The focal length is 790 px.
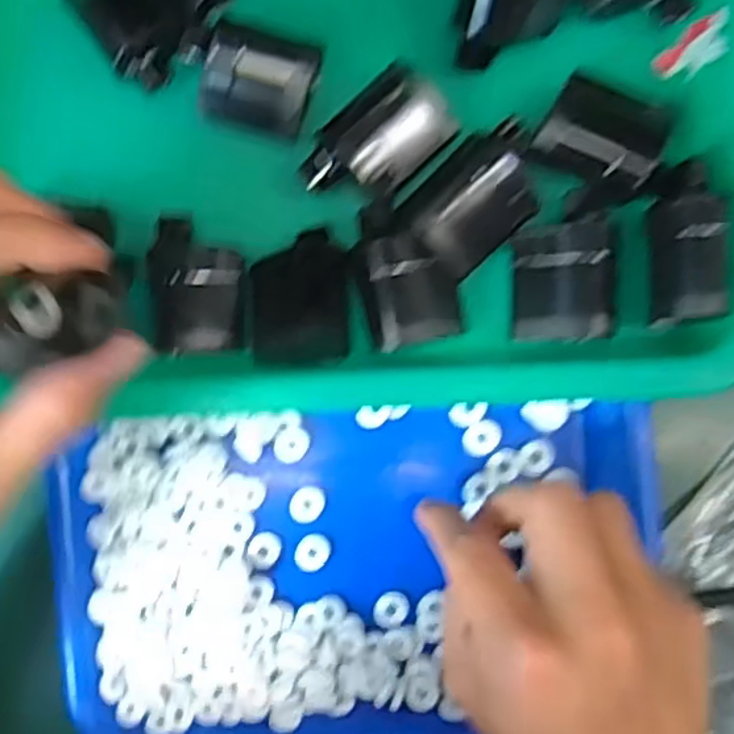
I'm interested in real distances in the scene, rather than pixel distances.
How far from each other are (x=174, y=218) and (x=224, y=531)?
0.448 feet

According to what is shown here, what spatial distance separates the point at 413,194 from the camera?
0.31 meters

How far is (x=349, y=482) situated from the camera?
0.35 metres

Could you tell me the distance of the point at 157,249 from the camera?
1.011 feet

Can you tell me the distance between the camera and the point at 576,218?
318 mm

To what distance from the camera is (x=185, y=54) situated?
0.32 meters

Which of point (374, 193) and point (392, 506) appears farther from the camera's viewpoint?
point (392, 506)

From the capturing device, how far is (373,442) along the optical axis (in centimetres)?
35.0

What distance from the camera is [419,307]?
31.3 cm

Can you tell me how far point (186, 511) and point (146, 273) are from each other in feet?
0.35

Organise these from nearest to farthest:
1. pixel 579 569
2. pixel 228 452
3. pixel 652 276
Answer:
pixel 579 569 → pixel 652 276 → pixel 228 452

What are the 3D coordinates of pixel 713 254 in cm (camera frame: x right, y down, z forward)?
(11.3, -3.5, 29.9)

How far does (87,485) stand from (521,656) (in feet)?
0.61

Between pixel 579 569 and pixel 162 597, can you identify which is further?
pixel 162 597

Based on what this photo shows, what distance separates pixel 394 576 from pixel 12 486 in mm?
188

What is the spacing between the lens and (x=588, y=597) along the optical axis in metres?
0.27

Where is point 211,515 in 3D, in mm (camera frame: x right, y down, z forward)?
(-71, 68, 338)

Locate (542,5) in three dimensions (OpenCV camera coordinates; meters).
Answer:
(0.061, -0.133, 0.325)

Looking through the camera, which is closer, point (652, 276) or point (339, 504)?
point (652, 276)

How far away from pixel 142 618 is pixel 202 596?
0.03 m

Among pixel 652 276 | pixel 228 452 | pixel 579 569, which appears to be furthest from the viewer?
pixel 228 452

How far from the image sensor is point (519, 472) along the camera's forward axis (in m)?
0.35

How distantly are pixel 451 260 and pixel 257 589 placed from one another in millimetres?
162
